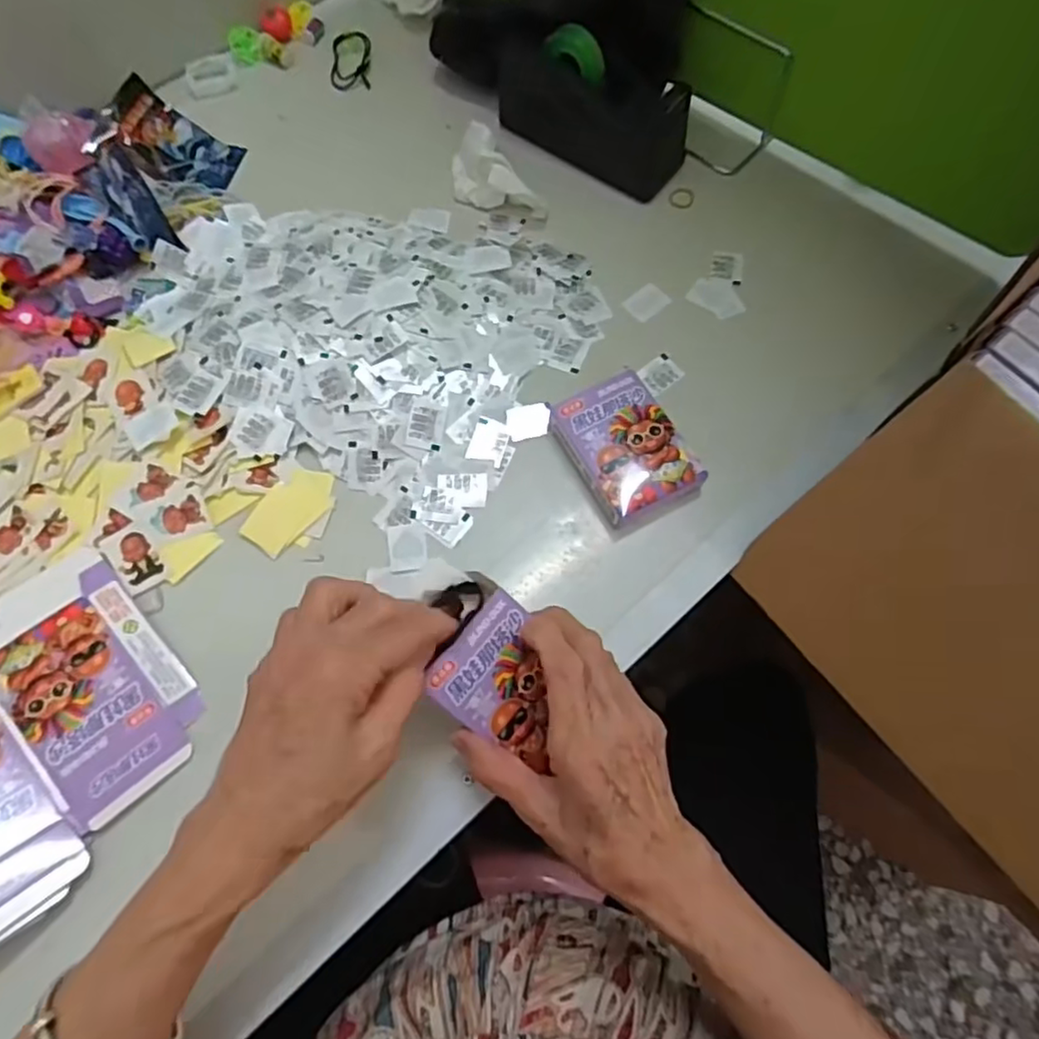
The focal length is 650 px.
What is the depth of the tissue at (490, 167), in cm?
50.9
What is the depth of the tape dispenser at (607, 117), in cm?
50.8
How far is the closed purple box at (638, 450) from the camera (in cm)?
43.5
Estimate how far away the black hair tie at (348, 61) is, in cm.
58.2
